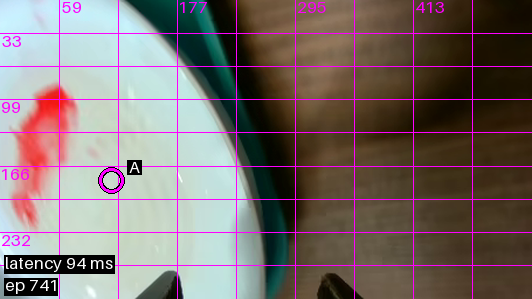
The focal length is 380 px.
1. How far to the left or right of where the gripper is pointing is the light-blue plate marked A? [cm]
Left 5.3 centimeters
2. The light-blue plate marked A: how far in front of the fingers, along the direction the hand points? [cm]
Roughly 5.8 centimeters
